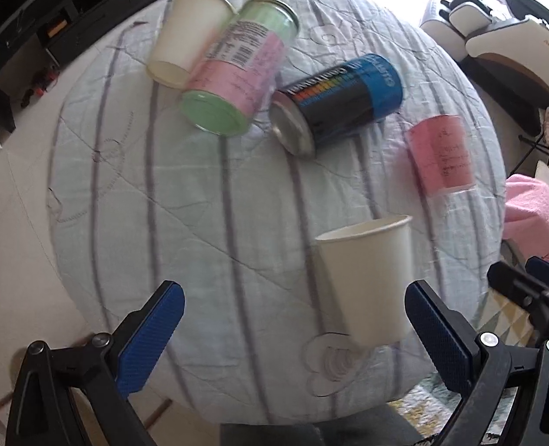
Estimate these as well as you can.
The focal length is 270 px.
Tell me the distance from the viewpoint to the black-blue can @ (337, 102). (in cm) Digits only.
18.2
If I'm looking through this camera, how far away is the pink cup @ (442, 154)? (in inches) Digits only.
7.7
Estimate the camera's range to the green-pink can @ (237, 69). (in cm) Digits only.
17.5
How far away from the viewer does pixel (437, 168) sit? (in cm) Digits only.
20.2
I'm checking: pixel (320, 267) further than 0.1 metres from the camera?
yes
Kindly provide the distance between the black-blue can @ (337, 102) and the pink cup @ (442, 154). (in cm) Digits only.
10.5
